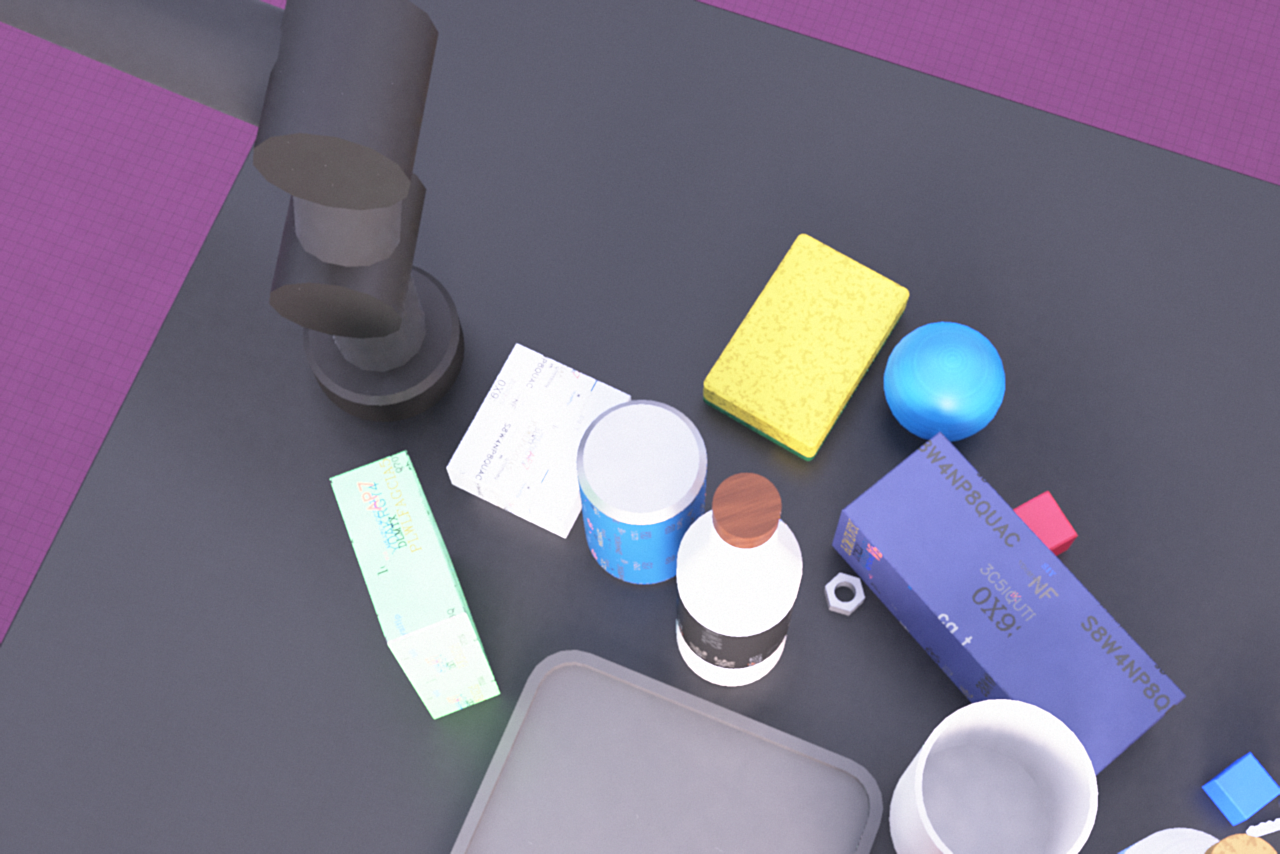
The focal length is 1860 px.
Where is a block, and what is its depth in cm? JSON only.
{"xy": [1242, 789], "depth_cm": 96.5}
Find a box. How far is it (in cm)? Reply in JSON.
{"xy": [999, 602], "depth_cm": 95.8}
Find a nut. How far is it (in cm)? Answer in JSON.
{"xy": [849, 583], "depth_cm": 102.4}
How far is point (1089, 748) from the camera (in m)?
0.932
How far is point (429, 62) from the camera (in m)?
0.804
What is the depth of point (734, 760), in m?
0.996
